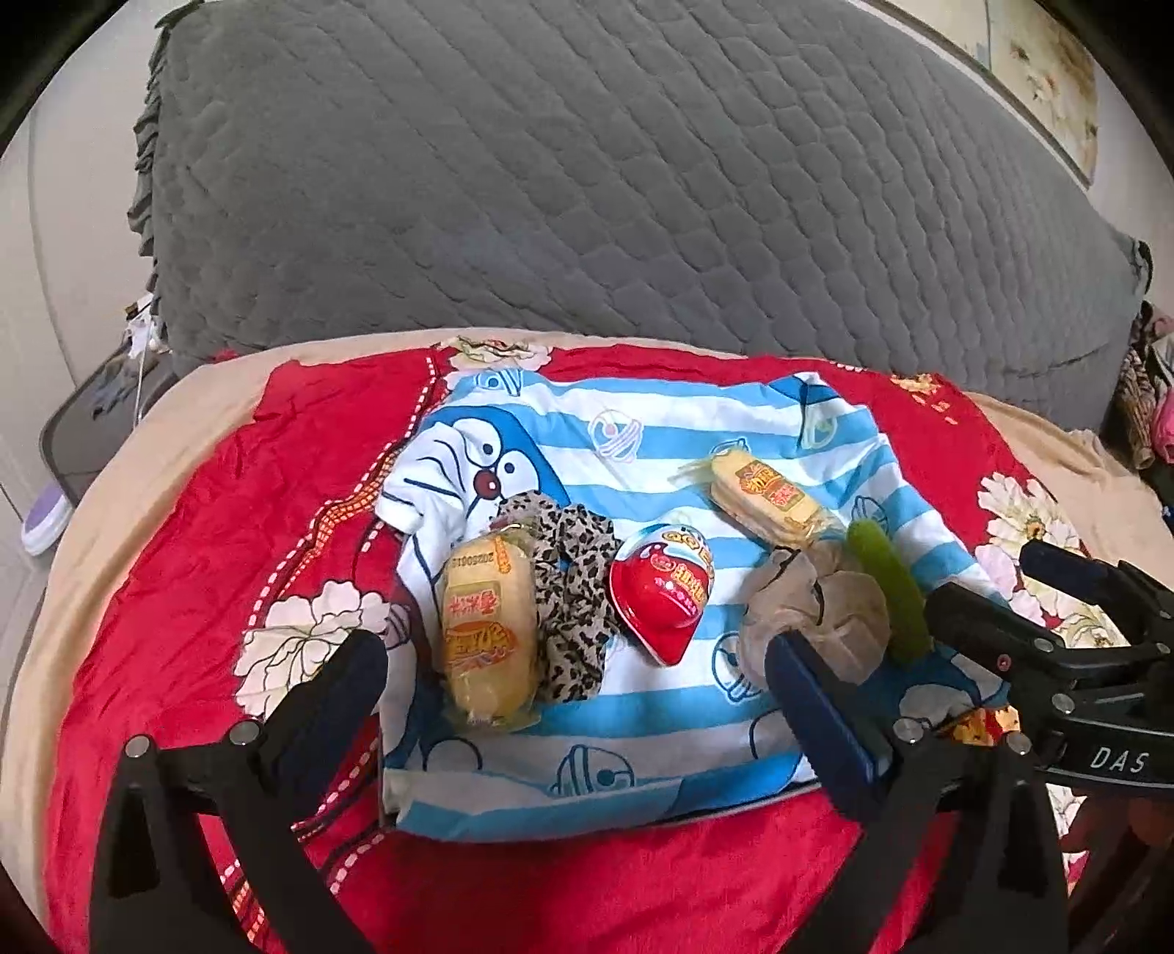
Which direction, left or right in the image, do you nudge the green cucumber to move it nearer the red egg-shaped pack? left
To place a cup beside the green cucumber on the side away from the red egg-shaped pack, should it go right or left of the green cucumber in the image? right
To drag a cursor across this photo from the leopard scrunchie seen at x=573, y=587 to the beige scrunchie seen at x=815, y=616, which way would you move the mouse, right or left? right
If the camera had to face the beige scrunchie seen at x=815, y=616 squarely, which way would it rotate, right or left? right
